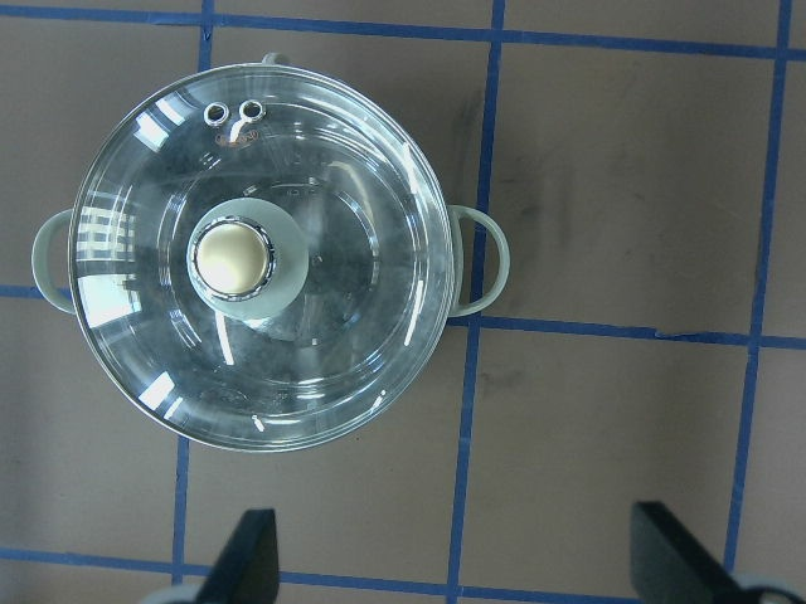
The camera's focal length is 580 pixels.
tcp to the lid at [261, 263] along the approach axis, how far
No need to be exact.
15 centimeters.
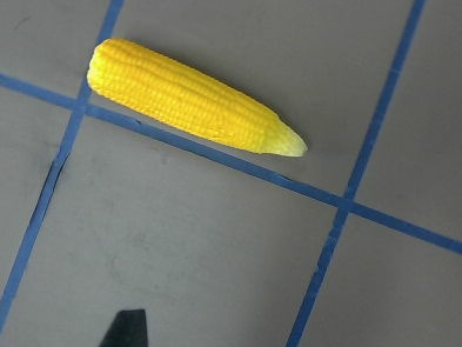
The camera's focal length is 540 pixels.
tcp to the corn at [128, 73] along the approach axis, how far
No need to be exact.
26 centimeters.
